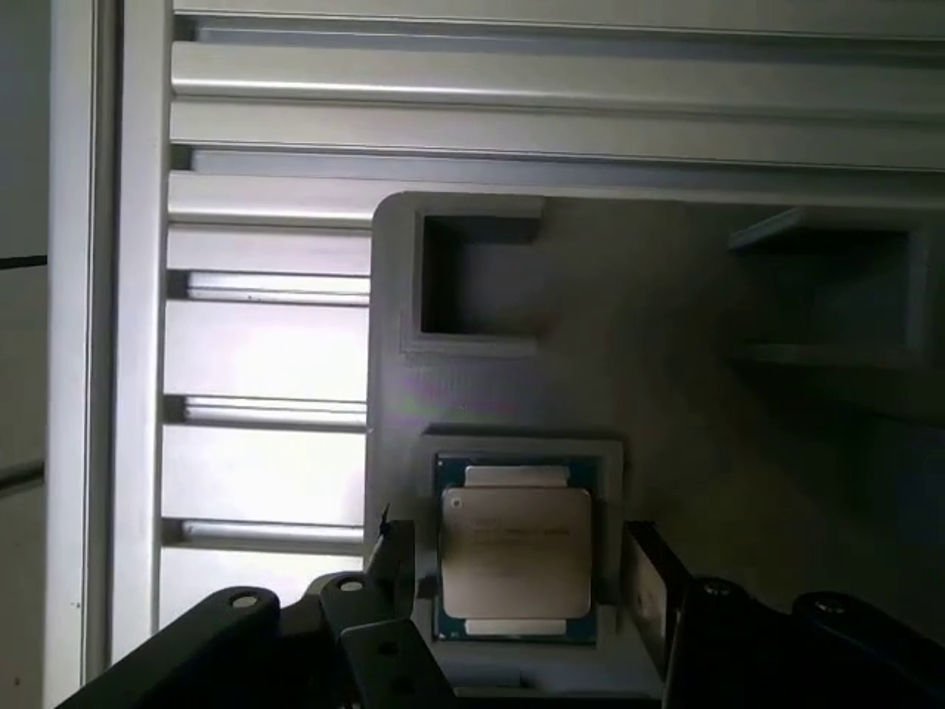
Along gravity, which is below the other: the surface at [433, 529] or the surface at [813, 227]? The surface at [433, 529]
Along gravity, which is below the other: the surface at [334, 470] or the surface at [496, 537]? The surface at [334, 470]
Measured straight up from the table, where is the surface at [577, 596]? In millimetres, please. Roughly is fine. 22 mm
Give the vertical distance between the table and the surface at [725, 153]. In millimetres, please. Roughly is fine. 0 mm
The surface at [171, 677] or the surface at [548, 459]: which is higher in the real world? The surface at [171, 677]
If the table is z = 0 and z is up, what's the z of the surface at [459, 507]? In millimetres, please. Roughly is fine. 22 mm
